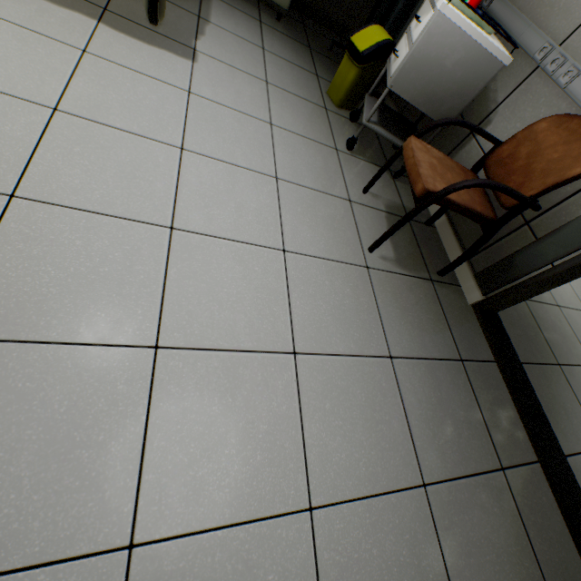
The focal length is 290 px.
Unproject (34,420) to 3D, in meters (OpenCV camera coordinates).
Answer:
(-0.65, 0.33, 0.74)

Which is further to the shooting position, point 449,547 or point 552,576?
point 552,576

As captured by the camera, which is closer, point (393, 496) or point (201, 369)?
point (201, 369)

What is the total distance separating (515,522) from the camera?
1.22 meters

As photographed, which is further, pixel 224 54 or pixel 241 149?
pixel 224 54

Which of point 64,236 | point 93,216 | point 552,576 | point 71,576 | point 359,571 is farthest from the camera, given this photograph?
point 552,576

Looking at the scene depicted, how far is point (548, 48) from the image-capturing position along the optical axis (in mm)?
1589

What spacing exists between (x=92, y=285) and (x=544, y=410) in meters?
2.33

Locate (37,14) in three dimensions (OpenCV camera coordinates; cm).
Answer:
(-125, -136, 143)

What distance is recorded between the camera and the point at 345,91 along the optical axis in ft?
7.51

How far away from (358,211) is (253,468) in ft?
4.87

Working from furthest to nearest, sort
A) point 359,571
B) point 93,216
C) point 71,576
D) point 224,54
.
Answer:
point 224,54
point 93,216
point 359,571
point 71,576

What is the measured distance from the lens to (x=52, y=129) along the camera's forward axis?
1161 mm

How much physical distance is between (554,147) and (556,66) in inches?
21.5

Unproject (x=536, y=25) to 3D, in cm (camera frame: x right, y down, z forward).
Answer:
(145, -156, 172)

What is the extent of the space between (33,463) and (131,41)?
6.83 ft

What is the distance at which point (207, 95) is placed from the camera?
171cm

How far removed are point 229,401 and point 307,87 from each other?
8.07 ft

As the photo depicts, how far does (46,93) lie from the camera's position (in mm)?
1233

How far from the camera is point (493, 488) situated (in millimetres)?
1251

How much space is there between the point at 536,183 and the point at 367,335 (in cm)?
107

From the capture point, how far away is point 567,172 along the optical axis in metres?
1.28

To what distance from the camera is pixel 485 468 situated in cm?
128
